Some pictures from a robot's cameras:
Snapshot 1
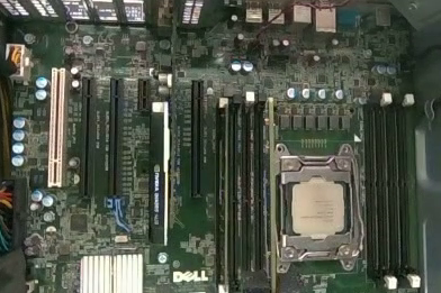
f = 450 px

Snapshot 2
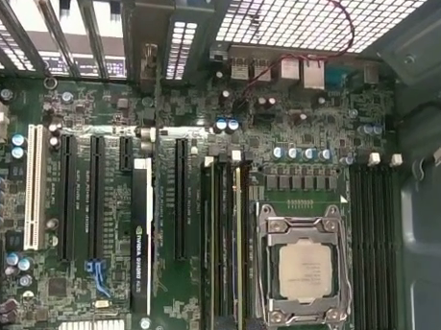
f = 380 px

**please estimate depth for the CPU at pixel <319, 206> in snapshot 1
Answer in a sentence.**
Its depth is about 35 cm.

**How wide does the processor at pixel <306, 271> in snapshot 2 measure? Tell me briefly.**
Best guess: 4 cm.

